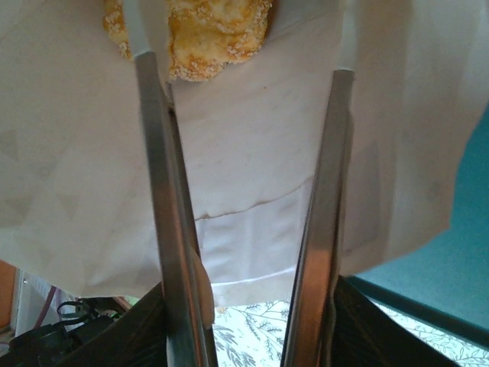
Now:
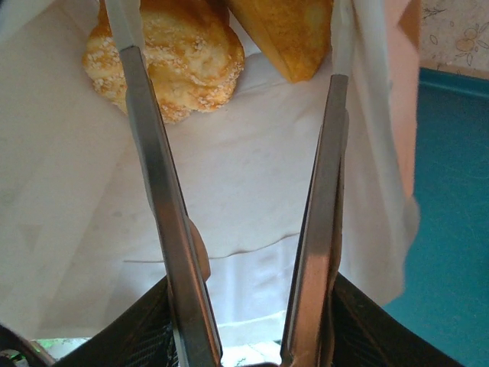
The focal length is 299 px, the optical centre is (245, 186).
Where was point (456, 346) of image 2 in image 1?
out of view
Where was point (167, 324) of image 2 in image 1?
on the gripper
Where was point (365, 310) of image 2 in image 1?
on the gripper
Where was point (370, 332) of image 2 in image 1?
on the gripper
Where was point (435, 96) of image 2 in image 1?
out of view
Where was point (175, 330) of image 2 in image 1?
on the gripper
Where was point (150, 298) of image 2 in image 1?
on the gripper
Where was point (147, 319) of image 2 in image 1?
on the gripper
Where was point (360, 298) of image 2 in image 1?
on the gripper
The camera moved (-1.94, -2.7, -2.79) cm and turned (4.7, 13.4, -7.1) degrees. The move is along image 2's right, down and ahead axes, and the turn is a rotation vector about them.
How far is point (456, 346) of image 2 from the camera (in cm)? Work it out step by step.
Match in image 1: out of view, so can't triangulate
Estimated depth ≈ 24.1 cm
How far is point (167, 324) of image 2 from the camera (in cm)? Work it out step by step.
Match in image 1: it moves with the camera, so can't triangulate
Estimated depth ≈ 7.9 cm
